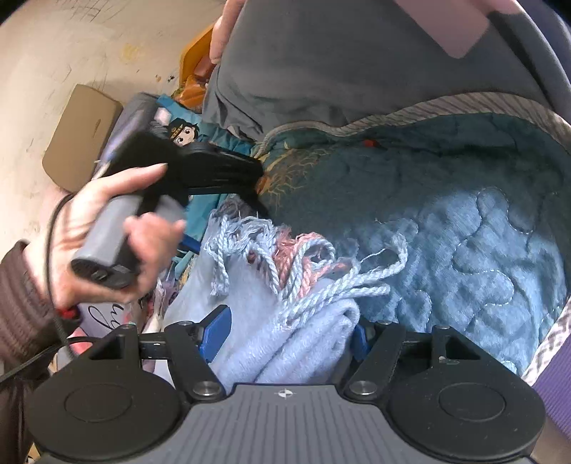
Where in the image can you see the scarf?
(285, 349)

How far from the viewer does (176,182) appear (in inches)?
8.53

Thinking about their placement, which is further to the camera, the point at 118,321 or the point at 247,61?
the point at 118,321

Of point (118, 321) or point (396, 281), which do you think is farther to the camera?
point (118, 321)

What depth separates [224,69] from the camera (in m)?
0.319

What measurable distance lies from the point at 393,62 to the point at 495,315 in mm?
149

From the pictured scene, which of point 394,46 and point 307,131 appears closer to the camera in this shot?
point 394,46

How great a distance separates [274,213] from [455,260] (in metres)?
0.210

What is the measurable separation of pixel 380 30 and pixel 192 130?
0.621 m

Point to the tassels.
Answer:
(285,264)

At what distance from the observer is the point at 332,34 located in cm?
12.8

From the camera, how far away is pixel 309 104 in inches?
9.34

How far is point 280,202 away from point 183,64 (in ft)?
1.836

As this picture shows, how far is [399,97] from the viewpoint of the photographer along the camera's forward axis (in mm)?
145

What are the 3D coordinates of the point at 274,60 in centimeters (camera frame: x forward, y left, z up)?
(19.9, 1.2, 17.2)

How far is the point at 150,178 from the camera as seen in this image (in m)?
0.177

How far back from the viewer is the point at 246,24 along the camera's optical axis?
0.182 m

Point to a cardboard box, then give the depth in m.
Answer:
[82, 135], 0.648 m

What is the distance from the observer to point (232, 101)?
0.420 meters

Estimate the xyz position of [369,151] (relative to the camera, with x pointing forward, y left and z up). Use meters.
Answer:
(0.212, -0.072, 0.084)
